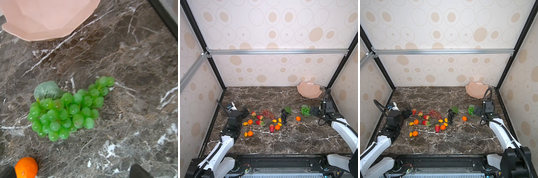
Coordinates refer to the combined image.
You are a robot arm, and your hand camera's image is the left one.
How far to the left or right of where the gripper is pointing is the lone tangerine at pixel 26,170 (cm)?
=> left 8.2 cm
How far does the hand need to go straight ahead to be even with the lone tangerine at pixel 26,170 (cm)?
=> about 7.8 cm
